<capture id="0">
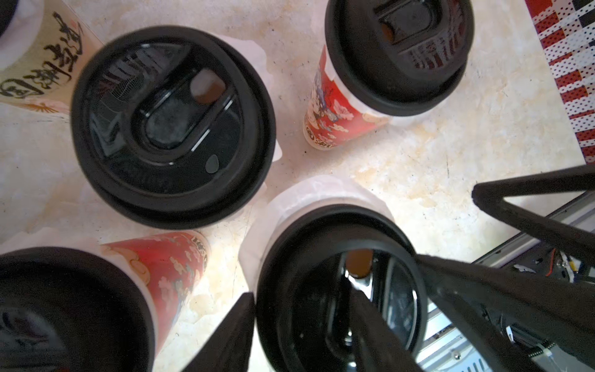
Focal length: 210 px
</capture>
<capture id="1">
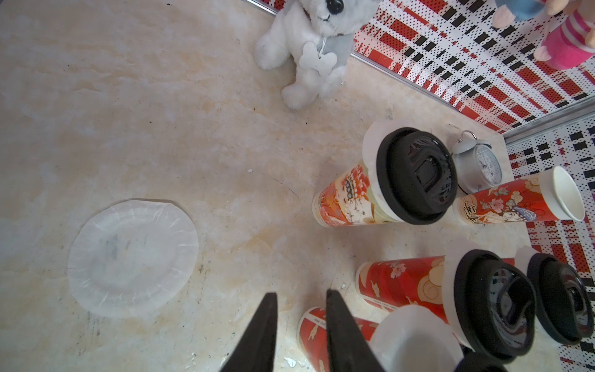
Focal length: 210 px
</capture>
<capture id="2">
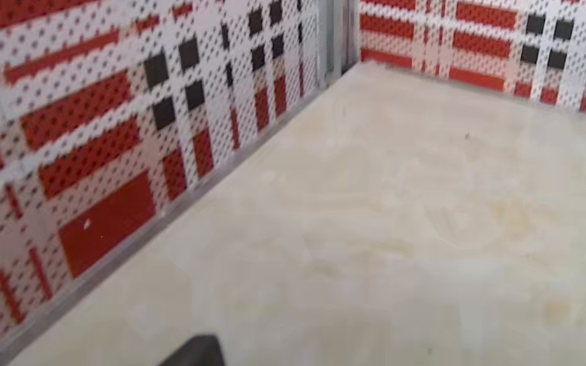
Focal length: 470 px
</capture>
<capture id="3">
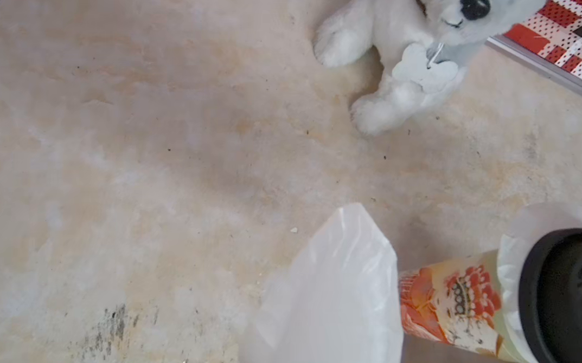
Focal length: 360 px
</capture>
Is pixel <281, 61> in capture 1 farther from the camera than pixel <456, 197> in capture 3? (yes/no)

No

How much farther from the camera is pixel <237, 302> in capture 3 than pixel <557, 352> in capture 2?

3.3 in

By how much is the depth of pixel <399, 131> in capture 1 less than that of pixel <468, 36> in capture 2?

11.6 in

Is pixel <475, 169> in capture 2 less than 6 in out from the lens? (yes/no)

No

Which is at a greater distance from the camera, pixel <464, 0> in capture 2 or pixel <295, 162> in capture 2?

Pixel <464, 0> in capture 2

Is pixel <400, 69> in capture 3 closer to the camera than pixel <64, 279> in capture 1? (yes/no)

No

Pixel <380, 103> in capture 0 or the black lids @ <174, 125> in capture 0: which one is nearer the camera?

The black lids @ <174, 125> in capture 0

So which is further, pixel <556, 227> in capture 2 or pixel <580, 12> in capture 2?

Pixel <580, 12> in capture 2

